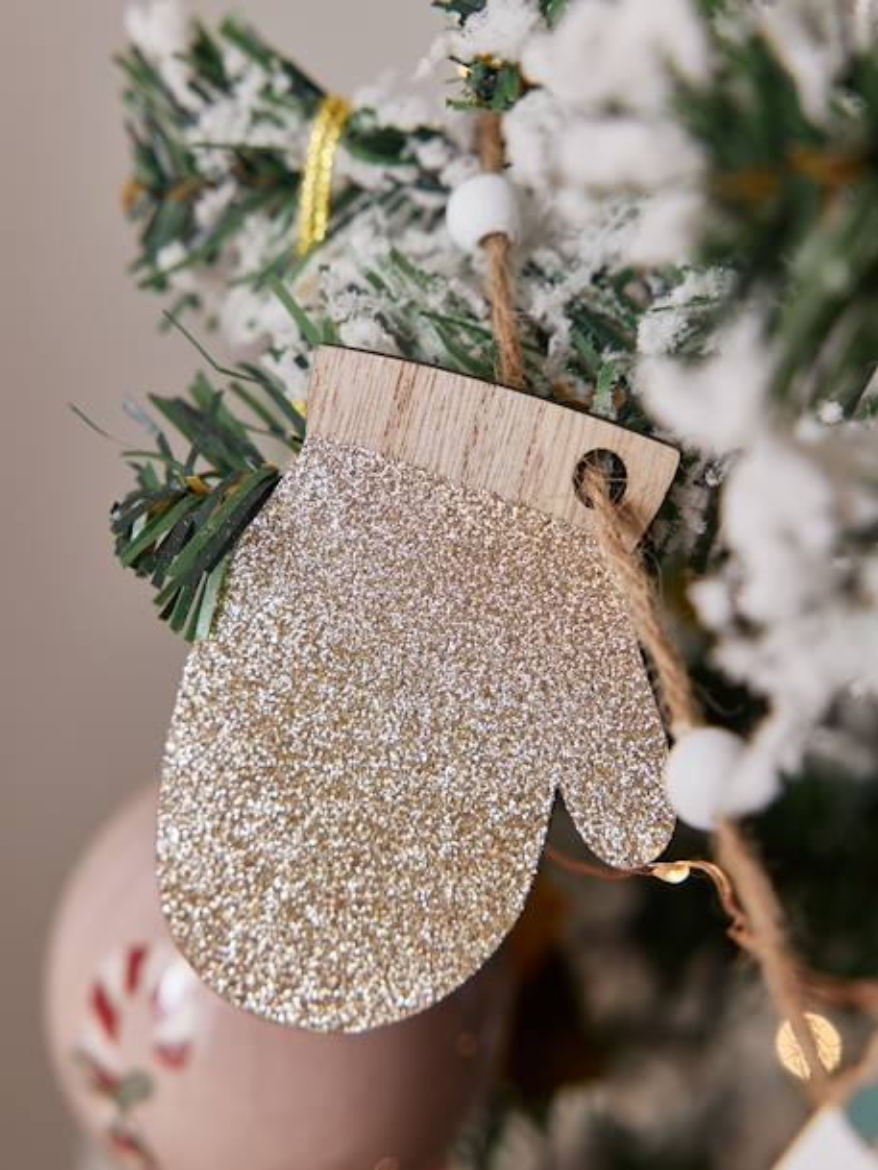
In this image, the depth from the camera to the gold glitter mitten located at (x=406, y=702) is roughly 23 cm.
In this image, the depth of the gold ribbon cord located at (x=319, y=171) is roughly 27 cm.
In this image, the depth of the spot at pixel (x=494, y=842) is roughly 23 cm.
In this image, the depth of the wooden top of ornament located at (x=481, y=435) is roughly 23 cm.
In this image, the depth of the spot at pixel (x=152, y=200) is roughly 31 cm.
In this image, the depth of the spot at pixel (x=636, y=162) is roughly 16 cm.
